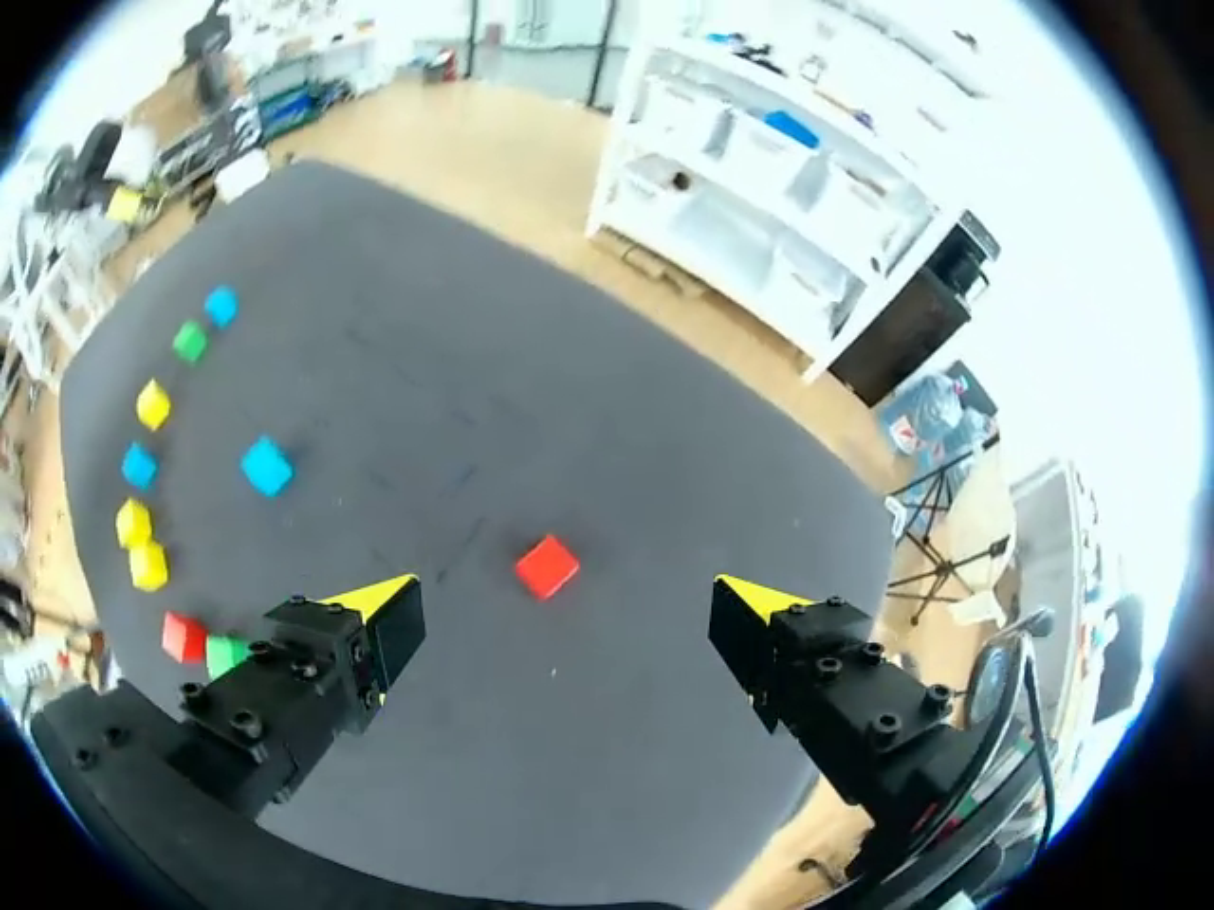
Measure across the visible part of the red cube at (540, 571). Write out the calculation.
Actual size: about 3.7 cm
Edge pixels: (525, 586), (566, 549)
Size in pixels = sqrt((566 - 525)^2 + (586 - 549)^2) = 55 px
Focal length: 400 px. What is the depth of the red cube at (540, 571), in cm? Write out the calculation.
Depth = focal length * actual size / size in pixels = 400 * 3.7 / 55 = 26.9 cm
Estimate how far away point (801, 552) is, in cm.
32.1
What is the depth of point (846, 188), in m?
0.843
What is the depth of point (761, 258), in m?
1.504
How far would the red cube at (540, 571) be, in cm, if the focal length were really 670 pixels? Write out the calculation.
Depth = focal length * actual size / size in pixels = 670 * 3.7 / 55 = 45.1 cm
